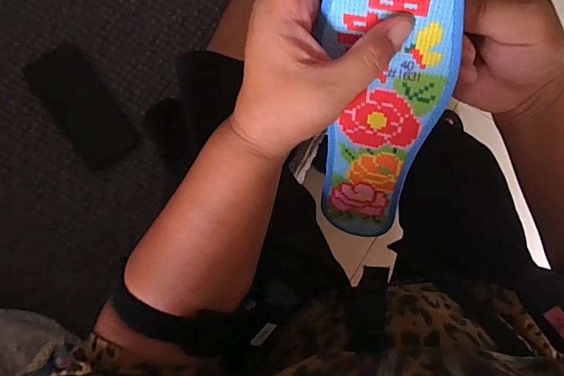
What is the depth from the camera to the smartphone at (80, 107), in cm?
55.3
